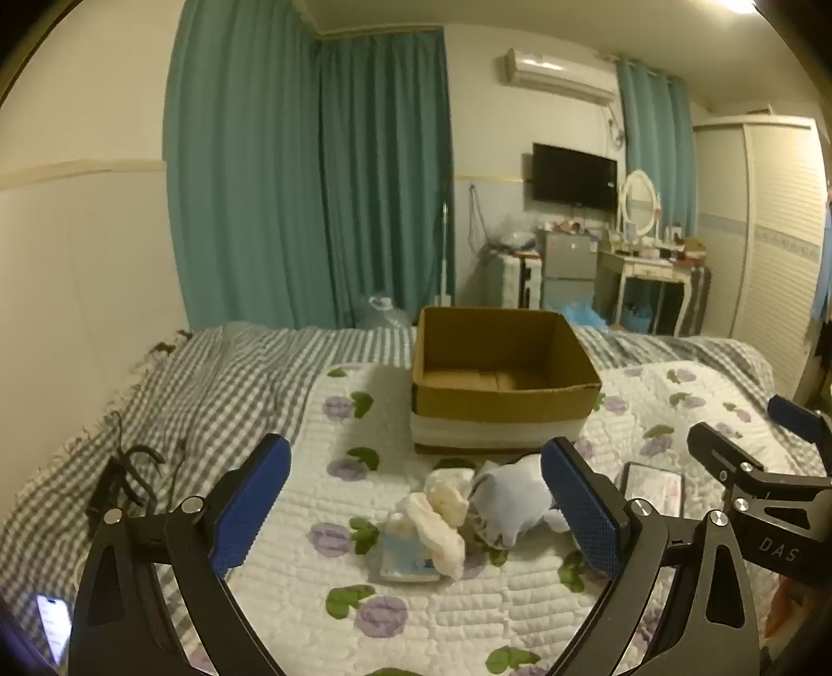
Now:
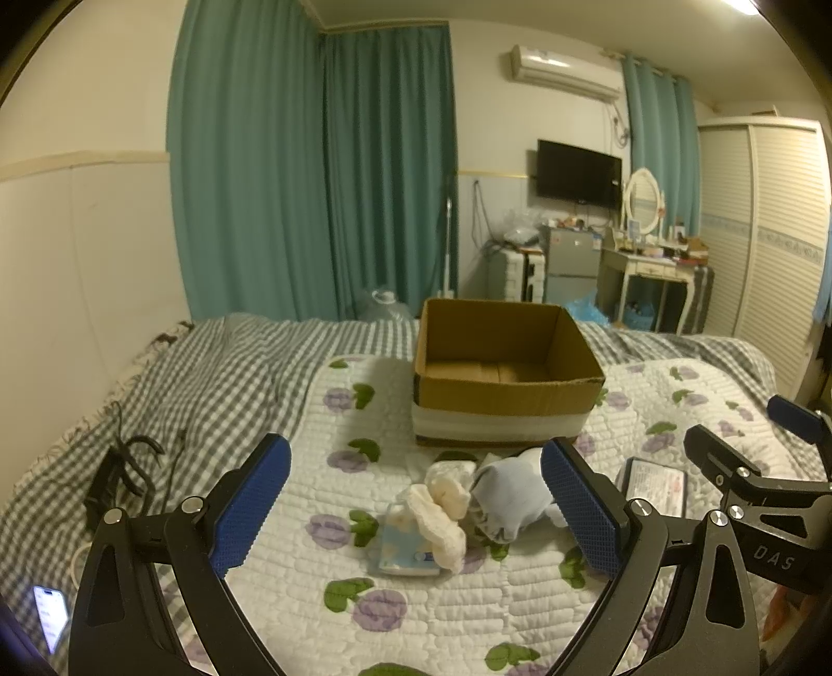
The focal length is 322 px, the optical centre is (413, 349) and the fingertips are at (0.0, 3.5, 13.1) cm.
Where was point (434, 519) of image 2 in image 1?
[434, 527]
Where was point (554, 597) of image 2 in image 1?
[553, 602]
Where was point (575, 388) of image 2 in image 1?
[572, 394]
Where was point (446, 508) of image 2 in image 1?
[446, 516]
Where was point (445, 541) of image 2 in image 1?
[444, 548]
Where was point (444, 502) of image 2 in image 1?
[443, 510]
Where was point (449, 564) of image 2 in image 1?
[448, 570]
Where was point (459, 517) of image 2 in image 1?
[458, 524]
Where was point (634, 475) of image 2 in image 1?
[631, 480]
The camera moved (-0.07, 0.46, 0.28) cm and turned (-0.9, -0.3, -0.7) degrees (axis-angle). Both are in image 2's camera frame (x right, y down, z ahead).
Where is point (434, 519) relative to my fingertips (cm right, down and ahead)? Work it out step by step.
Match in image 1: (434, 527)
Lens distortion: too large to triangulate
Depth by eye ~ 22.9 cm
Right of the camera ~ 1.7 cm
Down from the camera ~ 13.4 cm
From the fingertips = (right, down, depth) - fingertips = (1.7, 13.4, 22.9) - (0.0, 3.5, 13.1) = (1.7, 9.9, 9.8) cm
Between the fingers? no
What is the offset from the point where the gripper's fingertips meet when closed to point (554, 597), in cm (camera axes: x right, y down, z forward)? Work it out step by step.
Match in image 1: (553, 602)
Lens distortion: too large to triangulate
Depth by eye ~ 19.4 cm
Right of the camera ~ 12.1 cm
Down from the camera ~ 21.3 cm
From the fingertips = (right, down, depth) - fingertips = (12.1, 21.3, 19.4) - (0.0, 3.5, 13.1) = (12.1, 17.8, 6.3) cm
Between the fingers? no
